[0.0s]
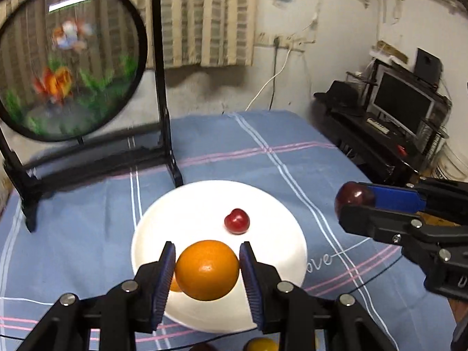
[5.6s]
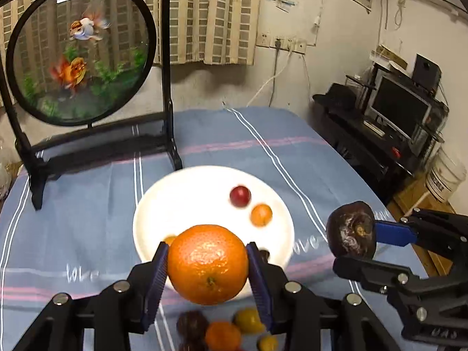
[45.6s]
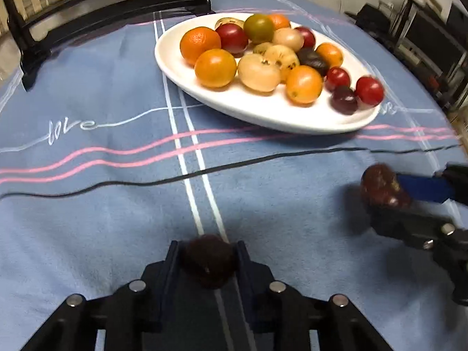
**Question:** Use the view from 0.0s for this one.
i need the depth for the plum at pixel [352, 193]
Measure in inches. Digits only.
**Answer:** 4.1

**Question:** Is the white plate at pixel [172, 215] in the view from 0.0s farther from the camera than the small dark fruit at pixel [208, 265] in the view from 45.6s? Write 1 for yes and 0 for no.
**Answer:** 1

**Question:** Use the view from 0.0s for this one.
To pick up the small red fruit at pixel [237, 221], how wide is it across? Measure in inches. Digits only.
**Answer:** 1.6

